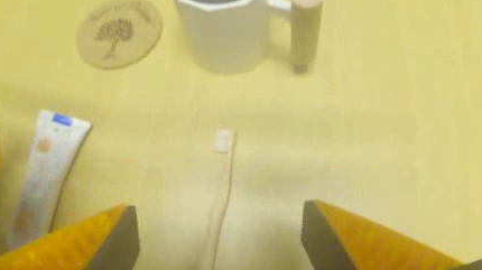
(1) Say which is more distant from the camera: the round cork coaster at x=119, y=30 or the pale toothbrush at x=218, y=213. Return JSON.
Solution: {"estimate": "round cork coaster"}
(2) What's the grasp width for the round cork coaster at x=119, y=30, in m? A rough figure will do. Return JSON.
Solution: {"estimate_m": 0.09}
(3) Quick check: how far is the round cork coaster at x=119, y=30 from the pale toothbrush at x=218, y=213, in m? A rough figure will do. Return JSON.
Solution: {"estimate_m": 0.21}
